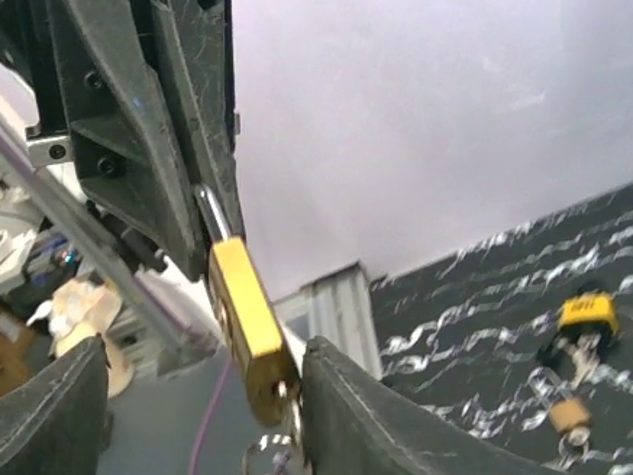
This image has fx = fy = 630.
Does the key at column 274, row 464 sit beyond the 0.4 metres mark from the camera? Yes
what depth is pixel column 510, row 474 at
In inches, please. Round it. 3 inches
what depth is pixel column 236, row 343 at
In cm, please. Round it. 14 centimetres
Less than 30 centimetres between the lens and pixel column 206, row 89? Yes
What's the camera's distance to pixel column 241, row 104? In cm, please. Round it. 78 centimetres
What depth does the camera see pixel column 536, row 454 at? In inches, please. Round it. 25 inches
